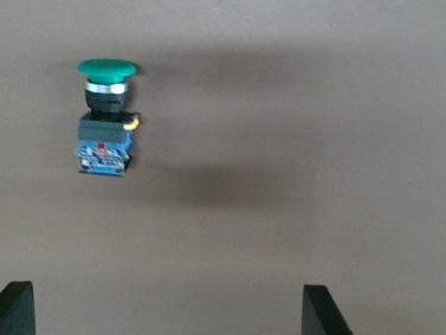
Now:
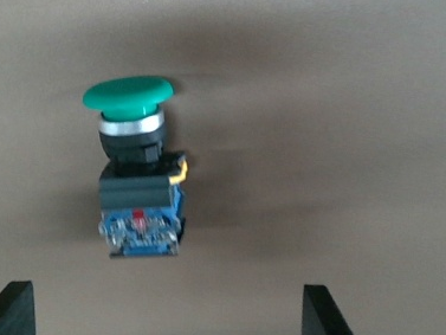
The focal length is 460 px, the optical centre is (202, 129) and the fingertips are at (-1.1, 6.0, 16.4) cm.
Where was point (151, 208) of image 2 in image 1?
[109, 142]
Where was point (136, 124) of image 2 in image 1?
[108, 87]
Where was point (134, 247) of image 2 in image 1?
[95, 168]
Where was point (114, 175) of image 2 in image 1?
[90, 118]
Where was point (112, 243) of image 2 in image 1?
[82, 163]
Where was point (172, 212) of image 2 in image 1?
[122, 147]
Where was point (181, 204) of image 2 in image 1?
[131, 145]
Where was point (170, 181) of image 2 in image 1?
[124, 127]
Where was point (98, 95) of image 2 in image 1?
[89, 66]
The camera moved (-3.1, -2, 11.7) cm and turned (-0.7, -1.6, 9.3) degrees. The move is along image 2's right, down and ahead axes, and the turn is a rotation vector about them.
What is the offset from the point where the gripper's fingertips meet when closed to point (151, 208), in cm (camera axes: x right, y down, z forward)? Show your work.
Match in image 1: (109, 142)
Lens distortion: small
With the camera's turn undone = (109, 142) rotated by (0.7, 1.6, -9.3) degrees = (125, 150)
Parallax in y = 150 - 208 = -58 px
Pixels from centre = 150 - 129 = 21 px
Depth = (focal length * move down - pixels from centre * move ahead) / parallax = (460 * (-2) - 21 * 11.7) / (-58) = (-920 - 245.7) / (-58) = -1165.7 / (-58) = 20.1 cm
Right of the camera = (x - centre x) * depth / focal length = (151 - 202) * 20.1 / 460 = -2.2 cm
Down from the camera = (y - centre y) * depth / focal length = (208 - 129) * 20.1 / 460 = 3.5 cm
Offset = (right, down, depth) - fingertips = (-2.2, 3.5, 20.1) - (-1.1, 6.0, 16.4) = (-1.1, -2.5, 3.7) cm
Between the fingers? no
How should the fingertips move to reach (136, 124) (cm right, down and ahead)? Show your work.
Match in image 1: (108, 87)
Lens distortion: small
With the camera's turn undone = (108, 87) rotated by (0.7, 1.6, -9.3) degrees = (115, 96)
Parallax in y = 96 - 124 = -28 px
Pixels from centre = 96 - 129 = -33 px
Depth = (focal length * move down - pixels from centre * move ahead) / parallax = (460 * (-2) - (-33) * 11.7) / (-28) = (-920 - (-386.1)) / (-28) = -533.9 / (-28) = 19.1 cm
Right of the camera = (x - centre x) * depth / focal length = (136 - 202) * 19.1 / 460 = -2.7 cm
Down from the camera = (y - centre y) * depth / focal length = (124 - 129) * 19.1 / 460 = -0.2 cm
Offset = (right, down, depth) - fingertips = (-2.7, -0.2, 19.1) - (-1.1, 6.0, 16.4) = (-1.6, -6.2, 2.7) cm
Between the fingers? no
